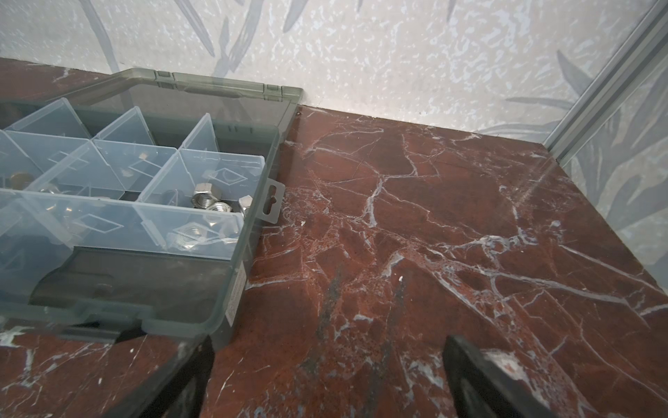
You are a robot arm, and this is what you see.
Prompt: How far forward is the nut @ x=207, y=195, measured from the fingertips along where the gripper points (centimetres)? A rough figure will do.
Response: 14 centimetres

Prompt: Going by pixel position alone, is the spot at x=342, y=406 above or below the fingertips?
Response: below

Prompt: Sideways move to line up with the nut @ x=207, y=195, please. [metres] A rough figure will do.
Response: left by 0.11 metres

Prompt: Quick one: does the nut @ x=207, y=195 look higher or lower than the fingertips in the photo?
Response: higher

